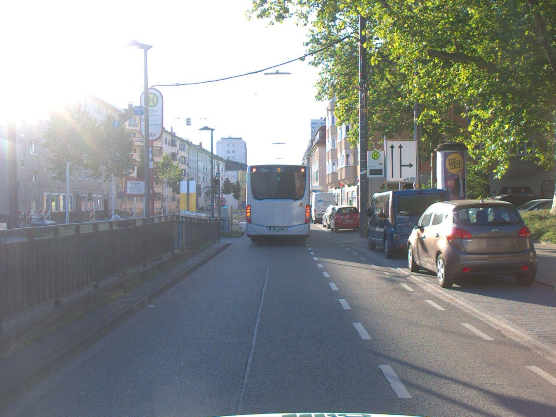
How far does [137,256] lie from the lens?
10.5 metres

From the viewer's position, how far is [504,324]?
7.41 meters

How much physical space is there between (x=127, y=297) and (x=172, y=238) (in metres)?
5.02

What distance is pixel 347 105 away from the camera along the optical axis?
3739cm

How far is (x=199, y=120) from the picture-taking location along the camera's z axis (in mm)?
32463

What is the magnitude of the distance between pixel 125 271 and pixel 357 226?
78.2 feet

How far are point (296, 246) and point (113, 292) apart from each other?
43.3ft

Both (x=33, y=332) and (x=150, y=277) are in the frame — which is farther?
(x=150, y=277)

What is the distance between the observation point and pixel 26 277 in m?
5.95

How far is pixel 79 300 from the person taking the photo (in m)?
7.30

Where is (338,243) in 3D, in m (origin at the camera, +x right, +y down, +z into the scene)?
(2.56, 1.41, 23.55)

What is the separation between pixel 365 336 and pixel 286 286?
4.50m

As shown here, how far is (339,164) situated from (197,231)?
1736 inches

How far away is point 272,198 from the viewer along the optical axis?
70.9 feet

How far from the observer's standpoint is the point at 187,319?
7788 millimetres

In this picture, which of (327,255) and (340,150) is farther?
(340,150)

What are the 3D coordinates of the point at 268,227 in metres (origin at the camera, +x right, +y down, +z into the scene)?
(-0.36, 0.69, 21.68)

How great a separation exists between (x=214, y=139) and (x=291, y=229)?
504 cm

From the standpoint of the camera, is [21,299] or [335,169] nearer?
[21,299]

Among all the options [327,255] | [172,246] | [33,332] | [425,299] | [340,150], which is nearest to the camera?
[33,332]

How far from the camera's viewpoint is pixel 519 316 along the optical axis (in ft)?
25.3

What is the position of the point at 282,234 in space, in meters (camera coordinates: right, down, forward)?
(0.17, 0.93, 21.54)

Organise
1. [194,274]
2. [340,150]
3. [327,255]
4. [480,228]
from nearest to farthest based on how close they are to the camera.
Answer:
[480,228], [194,274], [327,255], [340,150]
